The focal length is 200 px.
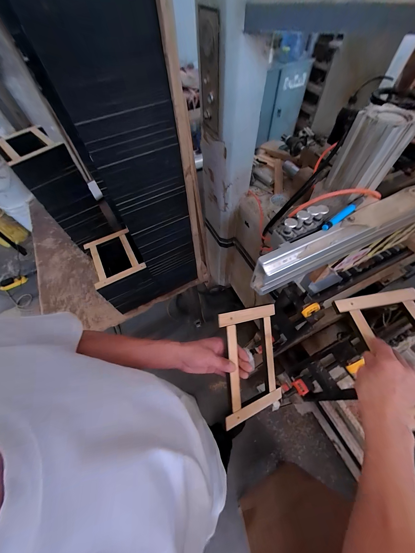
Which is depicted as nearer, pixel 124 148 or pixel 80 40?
pixel 80 40

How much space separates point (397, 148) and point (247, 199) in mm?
686

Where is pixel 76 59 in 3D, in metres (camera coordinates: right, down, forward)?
(-0.176, -0.292, 0.273)

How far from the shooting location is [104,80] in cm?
29.9

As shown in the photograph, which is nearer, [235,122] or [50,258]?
[235,122]

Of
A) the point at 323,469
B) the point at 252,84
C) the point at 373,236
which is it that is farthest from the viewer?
the point at 323,469

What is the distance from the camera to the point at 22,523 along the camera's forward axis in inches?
4.60

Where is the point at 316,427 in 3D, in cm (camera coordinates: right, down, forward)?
(65.0, 90.0, 120.9)

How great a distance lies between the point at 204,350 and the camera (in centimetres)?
41.5

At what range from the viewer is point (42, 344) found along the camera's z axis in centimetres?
26.3

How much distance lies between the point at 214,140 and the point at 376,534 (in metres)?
1.019

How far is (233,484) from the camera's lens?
42.94 inches

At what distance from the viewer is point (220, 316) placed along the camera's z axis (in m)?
0.421

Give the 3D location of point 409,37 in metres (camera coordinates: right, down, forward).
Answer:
(0.693, -0.820, 0.696)

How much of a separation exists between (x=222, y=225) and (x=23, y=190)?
7.607ft

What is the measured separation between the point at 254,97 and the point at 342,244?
57.8cm

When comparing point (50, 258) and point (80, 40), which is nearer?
point (80, 40)

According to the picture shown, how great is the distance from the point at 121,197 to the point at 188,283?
536 millimetres

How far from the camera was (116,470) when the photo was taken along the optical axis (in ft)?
0.582

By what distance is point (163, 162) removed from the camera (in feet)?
1.537

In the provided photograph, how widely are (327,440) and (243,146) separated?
1606 mm

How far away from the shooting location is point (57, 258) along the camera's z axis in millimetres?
1172

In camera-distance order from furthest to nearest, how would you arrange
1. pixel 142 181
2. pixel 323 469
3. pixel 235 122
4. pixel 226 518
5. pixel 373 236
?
1. pixel 323 469
2. pixel 226 518
3. pixel 235 122
4. pixel 142 181
5. pixel 373 236
